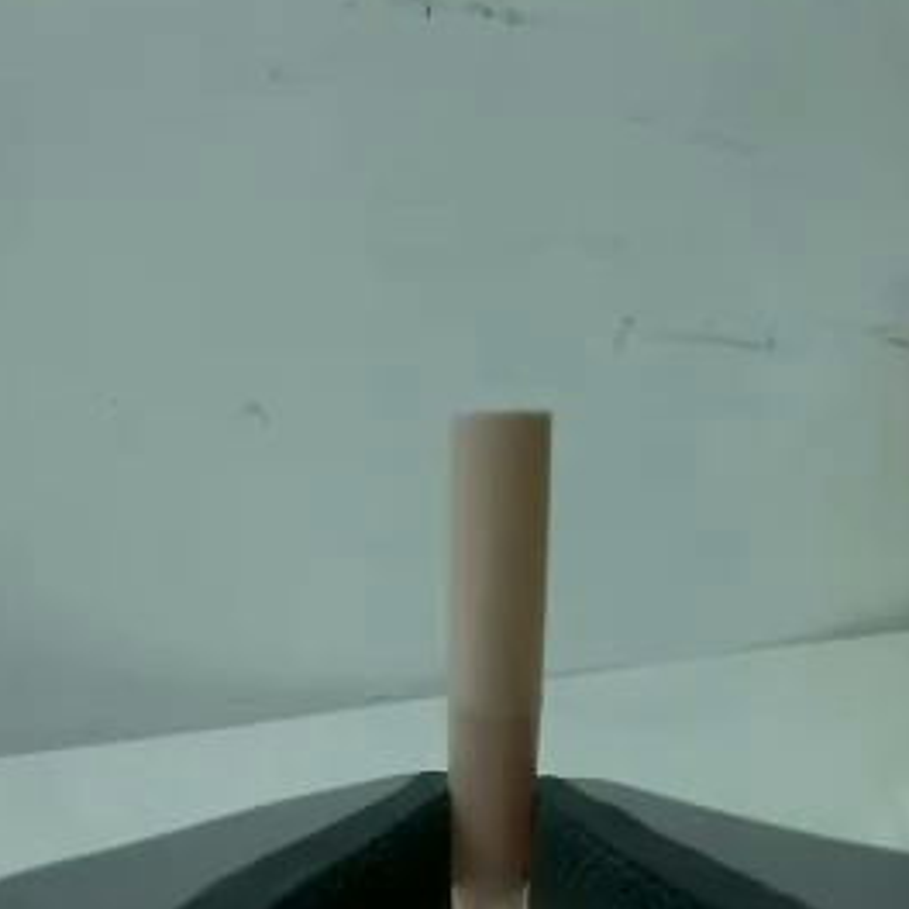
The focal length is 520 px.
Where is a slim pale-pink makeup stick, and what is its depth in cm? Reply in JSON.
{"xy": [500, 452], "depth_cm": 8.5}
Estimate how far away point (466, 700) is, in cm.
9.4
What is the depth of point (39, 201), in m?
0.163
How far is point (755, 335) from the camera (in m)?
0.229
